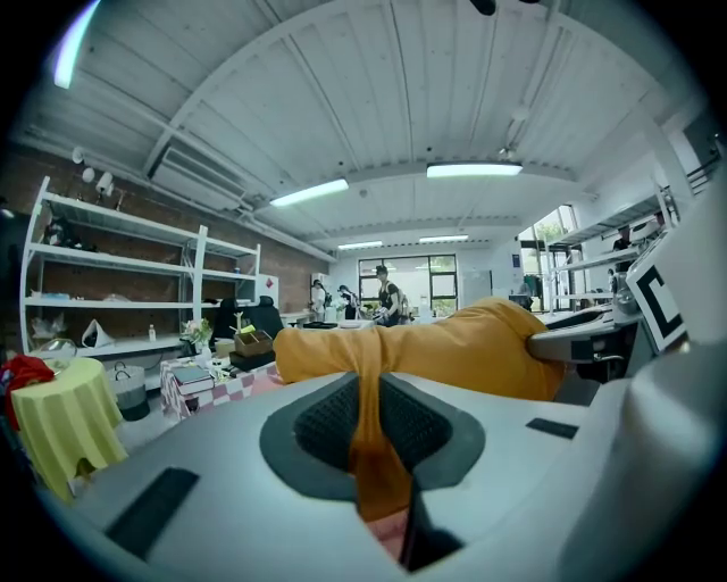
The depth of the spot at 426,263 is 190 inches.
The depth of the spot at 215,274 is 71 inches.
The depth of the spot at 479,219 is 134 inches.
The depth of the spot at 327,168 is 81 inches.
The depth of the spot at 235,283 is 102 inches.
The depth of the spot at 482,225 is 133 inches.
